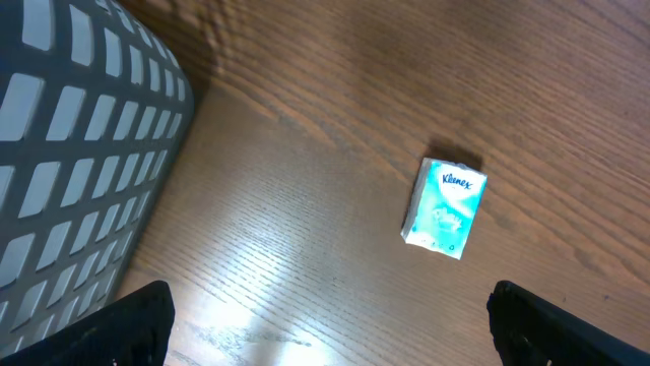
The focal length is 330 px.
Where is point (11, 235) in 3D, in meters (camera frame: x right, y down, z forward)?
(-0.134, 0.022, 0.138)

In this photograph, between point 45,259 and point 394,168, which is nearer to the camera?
point 45,259

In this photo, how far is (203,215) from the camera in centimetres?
31.3

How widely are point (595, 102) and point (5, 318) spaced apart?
1.435ft

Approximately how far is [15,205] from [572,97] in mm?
388

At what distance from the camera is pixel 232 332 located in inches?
12.74

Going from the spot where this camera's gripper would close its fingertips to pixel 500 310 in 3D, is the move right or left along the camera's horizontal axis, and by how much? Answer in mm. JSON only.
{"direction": "right", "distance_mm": 47}

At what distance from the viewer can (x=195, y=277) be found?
319 millimetres

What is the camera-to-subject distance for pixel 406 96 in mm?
295

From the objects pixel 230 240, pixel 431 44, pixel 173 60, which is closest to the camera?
pixel 173 60

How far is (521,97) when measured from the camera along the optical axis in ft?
0.956

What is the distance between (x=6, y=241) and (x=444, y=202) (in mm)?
268

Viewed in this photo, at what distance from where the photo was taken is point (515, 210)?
0.990ft

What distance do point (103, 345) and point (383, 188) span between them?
255 millimetres

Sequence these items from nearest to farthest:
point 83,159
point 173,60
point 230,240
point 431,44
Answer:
1. point 83,159
2. point 173,60
3. point 431,44
4. point 230,240

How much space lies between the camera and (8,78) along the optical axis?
109 millimetres

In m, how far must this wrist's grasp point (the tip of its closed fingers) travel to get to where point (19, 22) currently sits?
0.134

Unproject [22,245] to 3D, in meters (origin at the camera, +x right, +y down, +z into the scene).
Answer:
(-0.138, 0.028, 0.147)

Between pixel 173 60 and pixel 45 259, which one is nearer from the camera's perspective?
pixel 45 259

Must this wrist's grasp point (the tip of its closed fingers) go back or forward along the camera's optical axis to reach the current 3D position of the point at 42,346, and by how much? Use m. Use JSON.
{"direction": "back", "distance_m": 0.032}

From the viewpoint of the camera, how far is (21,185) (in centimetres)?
13.2

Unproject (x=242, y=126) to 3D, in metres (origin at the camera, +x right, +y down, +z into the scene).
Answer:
(-0.079, -0.053, 0.303)

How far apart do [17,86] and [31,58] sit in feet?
0.036

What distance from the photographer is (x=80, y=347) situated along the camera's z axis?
6.6cm

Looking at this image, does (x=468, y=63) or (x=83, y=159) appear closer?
(x=83, y=159)

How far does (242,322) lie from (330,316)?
8.7 cm

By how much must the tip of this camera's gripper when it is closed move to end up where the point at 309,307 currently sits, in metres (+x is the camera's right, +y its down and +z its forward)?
(-0.017, 0.086, 0.223)
